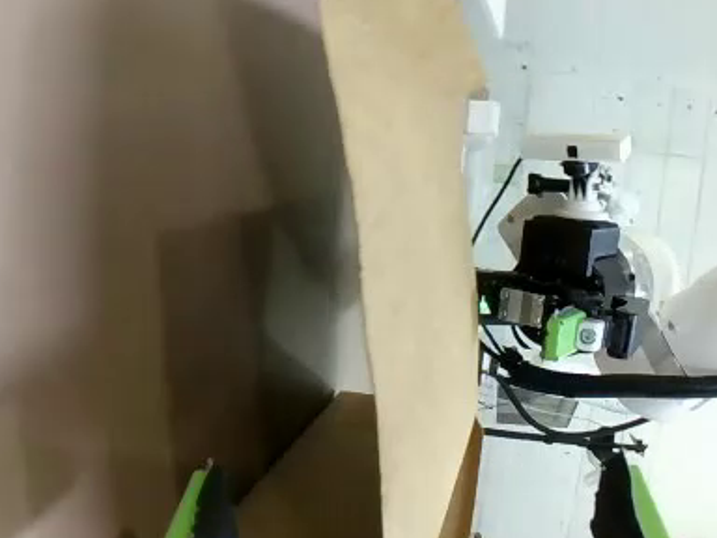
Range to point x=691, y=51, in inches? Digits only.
105.8
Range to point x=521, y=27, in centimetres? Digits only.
285.3
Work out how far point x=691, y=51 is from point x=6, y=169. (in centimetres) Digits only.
315.1
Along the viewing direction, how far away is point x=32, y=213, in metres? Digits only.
0.142
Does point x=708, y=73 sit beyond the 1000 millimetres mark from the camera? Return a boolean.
True
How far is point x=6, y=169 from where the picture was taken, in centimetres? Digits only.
13.1
